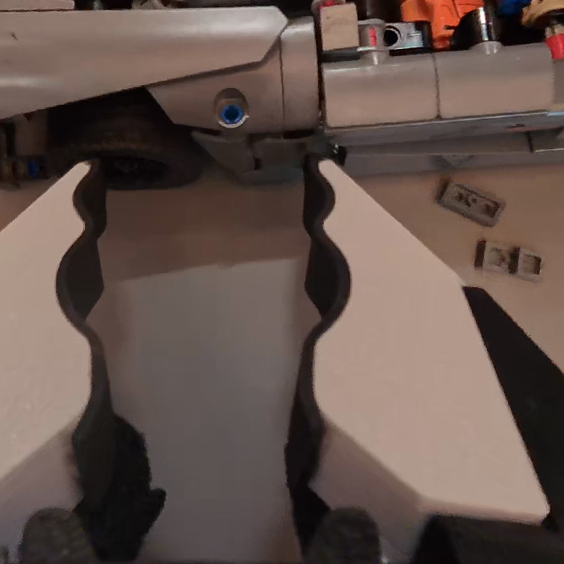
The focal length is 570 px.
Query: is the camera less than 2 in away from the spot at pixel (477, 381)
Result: No
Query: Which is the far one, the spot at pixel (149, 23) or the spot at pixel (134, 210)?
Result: The spot at pixel (134, 210)
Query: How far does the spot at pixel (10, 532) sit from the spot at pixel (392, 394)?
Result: Around 1.9 in
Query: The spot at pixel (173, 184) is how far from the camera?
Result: Around 6.3 in
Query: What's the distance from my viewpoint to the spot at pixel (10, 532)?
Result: Around 2.6 in
